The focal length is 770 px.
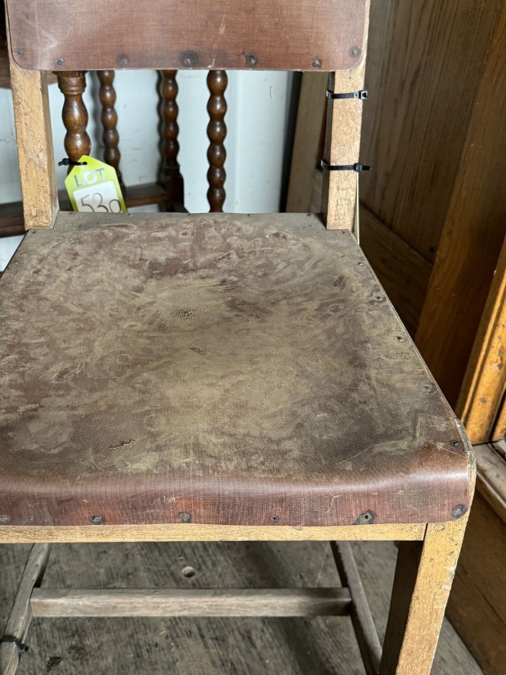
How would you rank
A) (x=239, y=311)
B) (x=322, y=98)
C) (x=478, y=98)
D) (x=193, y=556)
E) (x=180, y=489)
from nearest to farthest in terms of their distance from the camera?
(x=180, y=489)
(x=239, y=311)
(x=478, y=98)
(x=193, y=556)
(x=322, y=98)

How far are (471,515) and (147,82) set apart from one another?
3.93 feet

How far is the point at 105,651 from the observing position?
106 centimetres

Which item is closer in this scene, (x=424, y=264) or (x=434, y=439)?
(x=434, y=439)

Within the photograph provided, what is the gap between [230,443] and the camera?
62 centimetres

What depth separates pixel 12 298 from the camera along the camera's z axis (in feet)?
2.60

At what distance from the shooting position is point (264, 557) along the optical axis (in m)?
1.22

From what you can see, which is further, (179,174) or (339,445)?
(179,174)

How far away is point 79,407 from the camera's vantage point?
648 millimetres

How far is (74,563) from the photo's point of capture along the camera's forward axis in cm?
119

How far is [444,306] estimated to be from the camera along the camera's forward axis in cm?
111

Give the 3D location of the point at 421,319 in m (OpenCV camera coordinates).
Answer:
(0.25, -0.03, 1.17)

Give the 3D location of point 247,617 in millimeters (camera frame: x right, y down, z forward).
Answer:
(-9, 396, 1107)

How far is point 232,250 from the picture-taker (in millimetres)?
907

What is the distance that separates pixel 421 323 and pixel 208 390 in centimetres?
58

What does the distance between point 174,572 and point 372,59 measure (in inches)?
38.6

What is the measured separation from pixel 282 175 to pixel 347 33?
109 cm

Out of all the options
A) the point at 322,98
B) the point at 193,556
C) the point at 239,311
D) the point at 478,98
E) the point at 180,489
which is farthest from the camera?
the point at 322,98

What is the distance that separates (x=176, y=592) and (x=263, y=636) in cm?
19

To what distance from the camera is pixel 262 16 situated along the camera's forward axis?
89cm

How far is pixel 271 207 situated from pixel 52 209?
1124 mm

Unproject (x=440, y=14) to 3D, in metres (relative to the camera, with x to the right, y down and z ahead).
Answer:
(0.30, -0.52, 1.23)

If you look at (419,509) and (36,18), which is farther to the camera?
(36,18)
